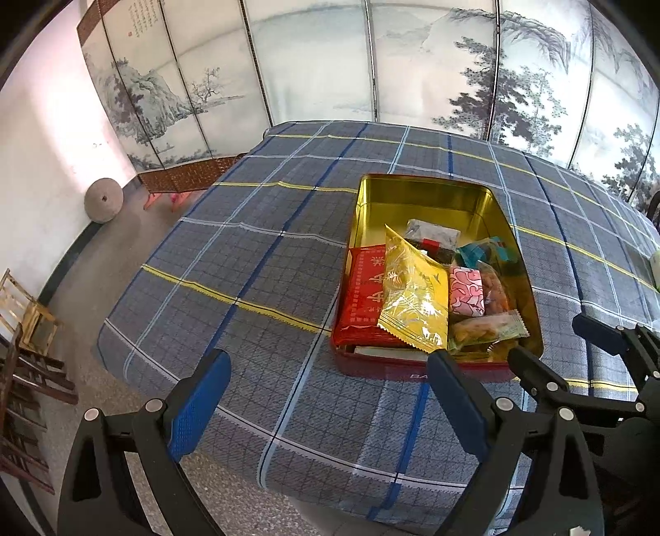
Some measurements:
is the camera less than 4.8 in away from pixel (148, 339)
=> no
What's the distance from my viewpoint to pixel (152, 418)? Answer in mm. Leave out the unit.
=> 57
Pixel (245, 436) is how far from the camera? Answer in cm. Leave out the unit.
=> 17.8
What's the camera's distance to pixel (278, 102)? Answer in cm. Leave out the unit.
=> 93.6
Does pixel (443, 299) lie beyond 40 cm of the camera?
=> no
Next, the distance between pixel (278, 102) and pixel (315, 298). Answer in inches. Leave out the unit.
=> 43.1
